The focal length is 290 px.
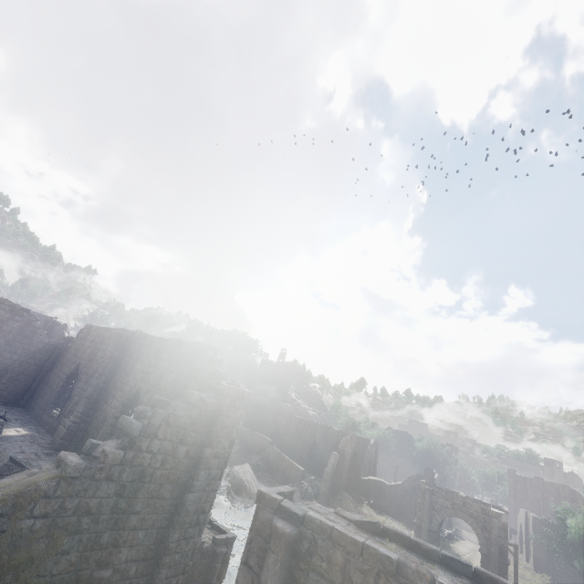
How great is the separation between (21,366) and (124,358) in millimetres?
11117

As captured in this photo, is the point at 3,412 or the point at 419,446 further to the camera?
the point at 419,446

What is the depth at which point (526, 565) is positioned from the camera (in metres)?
36.4

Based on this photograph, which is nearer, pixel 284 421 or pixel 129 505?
pixel 129 505

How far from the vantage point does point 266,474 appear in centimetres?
3859

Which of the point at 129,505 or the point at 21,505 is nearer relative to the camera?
the point at 21,505

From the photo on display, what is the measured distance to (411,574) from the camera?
225 inches

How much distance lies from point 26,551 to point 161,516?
3513 millimetres

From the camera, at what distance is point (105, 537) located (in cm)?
820

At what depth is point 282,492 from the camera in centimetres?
813

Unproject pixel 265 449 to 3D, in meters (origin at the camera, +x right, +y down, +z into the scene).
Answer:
(-3.72, 22.49, 41.72)

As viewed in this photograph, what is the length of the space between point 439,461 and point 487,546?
4287 cm

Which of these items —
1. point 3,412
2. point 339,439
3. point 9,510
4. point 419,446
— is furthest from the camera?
point 419,446

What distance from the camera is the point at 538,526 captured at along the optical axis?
36.2 meters

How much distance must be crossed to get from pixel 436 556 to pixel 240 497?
2766 centimetres

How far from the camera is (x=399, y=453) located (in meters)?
78.8

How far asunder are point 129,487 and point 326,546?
603cm

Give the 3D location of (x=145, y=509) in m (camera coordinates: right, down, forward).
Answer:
(-4.55, 6.75, 9.06)

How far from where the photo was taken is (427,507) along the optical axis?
97.0ft

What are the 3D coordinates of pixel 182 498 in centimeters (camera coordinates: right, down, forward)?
(-372, 705, 996)

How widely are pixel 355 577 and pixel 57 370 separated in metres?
23.8

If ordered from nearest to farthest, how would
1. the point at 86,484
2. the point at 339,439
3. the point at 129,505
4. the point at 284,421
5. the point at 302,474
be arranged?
the point at 86,484 → the point at 129,505 → the point at 302,474 → the point at 339,439 → the point at 284,421

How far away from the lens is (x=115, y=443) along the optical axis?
8.49 meters
